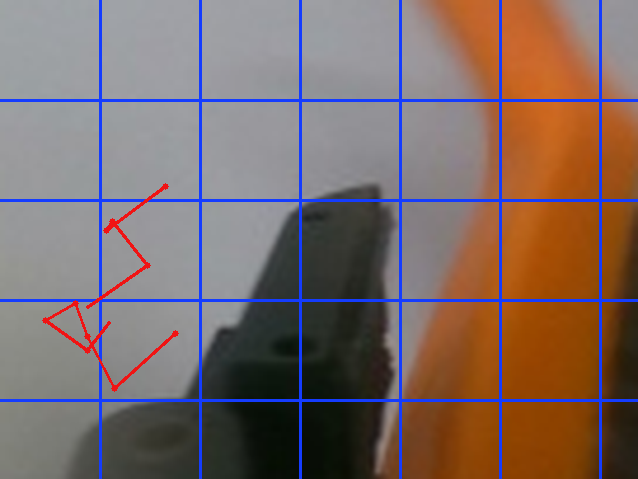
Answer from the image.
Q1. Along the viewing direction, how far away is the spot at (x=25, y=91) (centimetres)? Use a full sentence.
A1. The estimated depth of the spot at (x=25, y=91) from the camera is 25.6 cm.

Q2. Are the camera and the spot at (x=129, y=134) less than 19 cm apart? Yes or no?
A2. No.

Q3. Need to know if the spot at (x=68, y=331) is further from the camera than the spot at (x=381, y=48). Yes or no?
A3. No.

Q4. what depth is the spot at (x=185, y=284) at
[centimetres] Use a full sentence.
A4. The camera sees the spot at (x=185, y=284) at a depth of 20.1 cm.

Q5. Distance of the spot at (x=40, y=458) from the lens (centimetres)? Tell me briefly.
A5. The camera depth at the spot at (x=40, y=458) is 18.1 cm.

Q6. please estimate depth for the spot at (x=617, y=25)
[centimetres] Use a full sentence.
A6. Looking through the camera, the spot at (x=617, y=25) is about 22.6 cm away.

